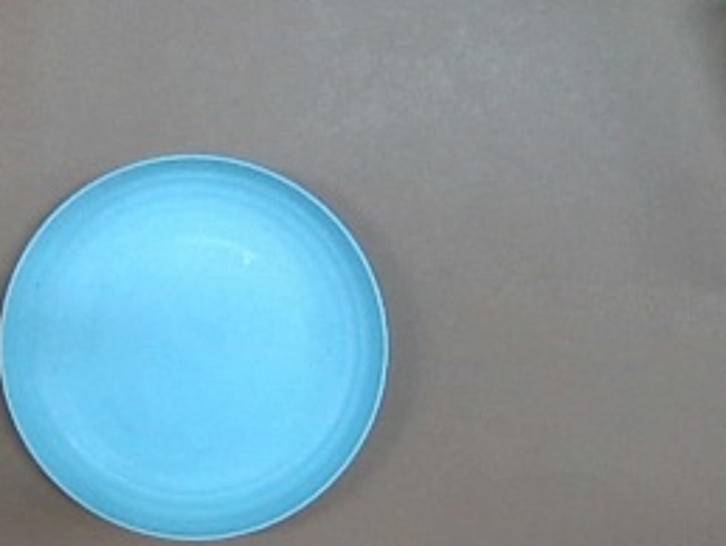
Does the blue plate at pixel x=195, y=319 stretch wider than 50 cm? (yes/no)
Answer: No
